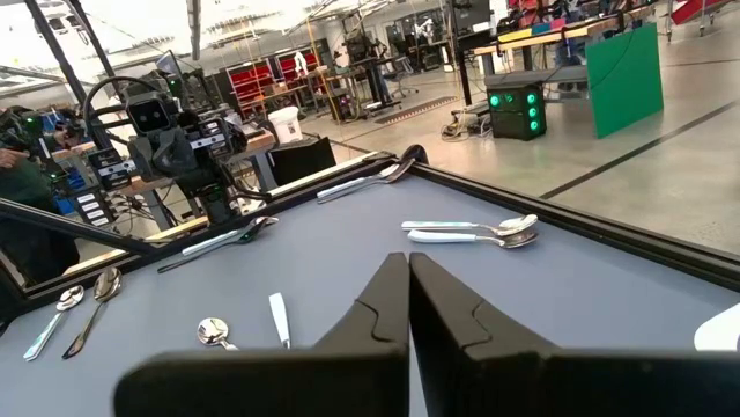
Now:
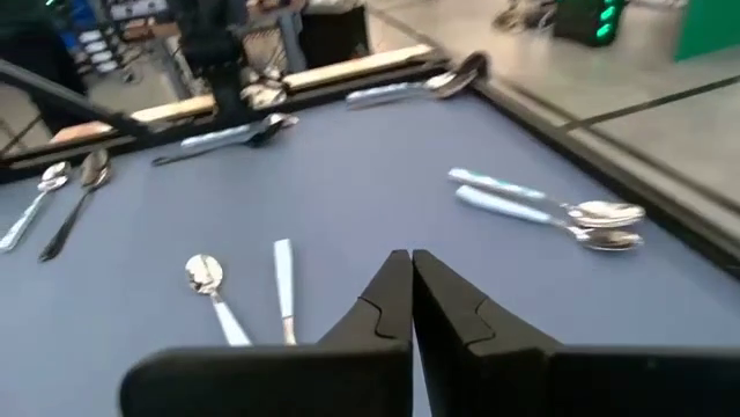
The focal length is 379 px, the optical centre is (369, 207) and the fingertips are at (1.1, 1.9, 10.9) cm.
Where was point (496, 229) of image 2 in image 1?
[440, 253]
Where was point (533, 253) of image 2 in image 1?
[469, 260]
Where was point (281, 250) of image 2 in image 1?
[275, 300]
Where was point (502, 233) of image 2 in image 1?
[444, 254]
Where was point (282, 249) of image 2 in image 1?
[276, 300]
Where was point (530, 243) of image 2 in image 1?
[468, 257]
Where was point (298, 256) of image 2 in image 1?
[291, 304]
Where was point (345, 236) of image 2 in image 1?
[326, 283]
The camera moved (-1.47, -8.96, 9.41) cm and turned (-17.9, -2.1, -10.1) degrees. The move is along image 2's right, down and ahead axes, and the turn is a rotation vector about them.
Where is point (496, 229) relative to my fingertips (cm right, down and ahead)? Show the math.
In image 1: (440, 253)
Lens distortion: small
With the camera's turn undone = (440, 253) rotated by (17.9, 2.1, 10.1) degrees = (456, 147)
Parallax in y = 147 - 229 = -82 px
Pixels from centre = 147 - 207 = -60 px
Depth = (focal length × move down - pixels from centre × move ahead) / parallax = (379 × (-8.96) - (-60) × 9.41) / (-82) = (-3395.84 - (-564.6)) / (-82) = -2831.24 / (-82) = 34.5 cm
Right of the camera = (x - centre x) × depth / focal length = (496 - 369) × 34.5 / 379 = 11.6 cm
Down from the camera = (y - centre y) × depth / focal length = (229 - 207) × 34.5 / 379 = 2.0 cm
From the fingertips = (right, down, depth) - fingertips = (11.6, 2.0, 34.5) - (1.1, 1.9, 10.9) = (10.5, 0.1, 23.6) cm
Between the fingers? no
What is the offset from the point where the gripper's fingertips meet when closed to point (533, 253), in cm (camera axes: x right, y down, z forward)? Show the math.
In image 1: (469, 260)
Lens distortion: small
With the camera's turn undone = (469, 260) rotated by (17.9, 2.1, 10.1) degrees = (483, 159)
Parallax in y = 159 - 253 = -94 px
Pixels from centre = 159 - 207 = -48 px
Depth = (focal length × move down - pixels from centre × move ahead) / parallax = (379 × (-8.96) - (-48) × 9.41) / (-94) = (-3395.84 - (-451.68)) / (-94) = -2944.16 / (-94) = 31.3 cm
Right of the camera = (x - centre x) × depth / focal length = (533 - 369) × 31.3 / 379 = 13.5 cm
Down from the camera = (y - centre y) × depth / focal length = (253 - 207) × 31.3 / 379 = 3.8 cm
From the fingertips = (right, down, depth) - fingertips = (13.5, 3.8, 31.3) - (1.1, 1.9, 10.9) = (12.4, 1.9, 20.4) cm
Between the fingers? no
